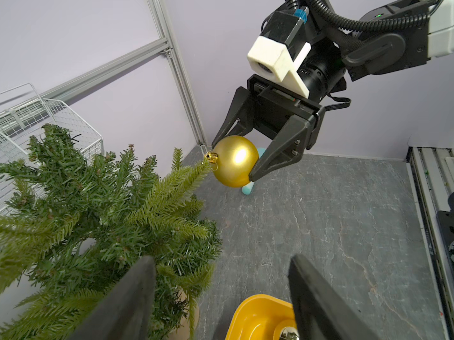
Query: Does the matte gold ornament near (234, 161) sit on the left-hand side of the gripper in this picture?
A) No B) Yes
Result: A
